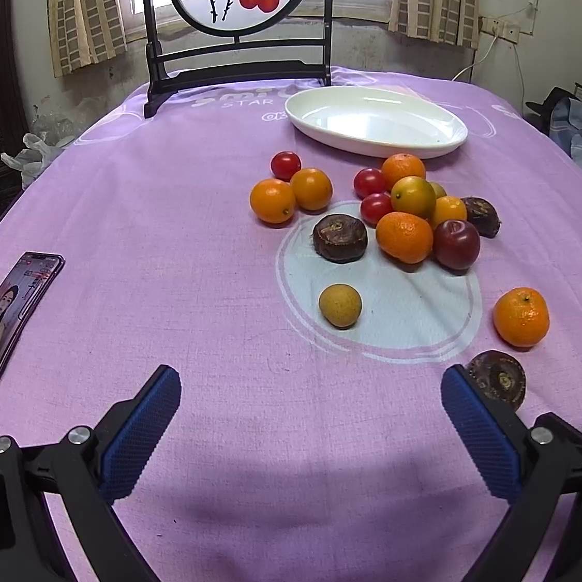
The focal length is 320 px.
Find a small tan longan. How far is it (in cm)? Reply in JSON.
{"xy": [339, 304], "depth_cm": 19.1}
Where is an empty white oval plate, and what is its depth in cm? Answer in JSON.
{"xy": [376, 121], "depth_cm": 42.5}
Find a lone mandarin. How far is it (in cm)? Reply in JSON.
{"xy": [520, 317], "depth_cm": 17.5}
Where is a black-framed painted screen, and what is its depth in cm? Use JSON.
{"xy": [237, 17], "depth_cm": 43.0}
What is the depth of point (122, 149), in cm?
37.9
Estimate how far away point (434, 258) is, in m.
0.24
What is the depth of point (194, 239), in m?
0.26
